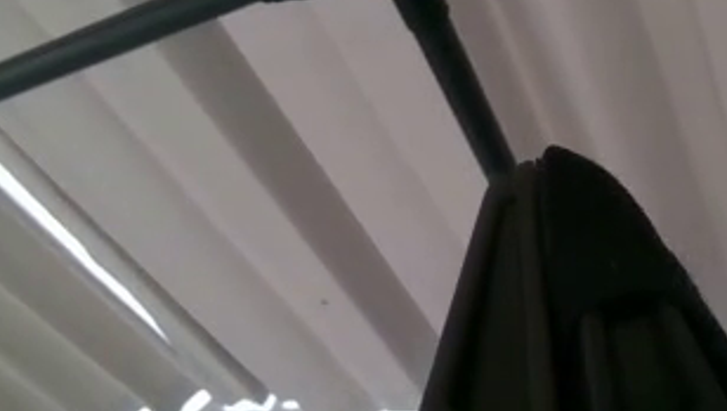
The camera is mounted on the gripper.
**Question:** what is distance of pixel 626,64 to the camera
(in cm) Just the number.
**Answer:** 94.3

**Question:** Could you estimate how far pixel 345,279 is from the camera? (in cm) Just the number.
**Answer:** 134.1

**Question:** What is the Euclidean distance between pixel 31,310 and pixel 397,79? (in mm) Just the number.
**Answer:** 1111

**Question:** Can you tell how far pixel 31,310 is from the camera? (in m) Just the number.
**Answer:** 1.744

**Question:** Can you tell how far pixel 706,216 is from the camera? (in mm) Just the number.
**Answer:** 1077

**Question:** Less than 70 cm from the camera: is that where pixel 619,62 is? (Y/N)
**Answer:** N

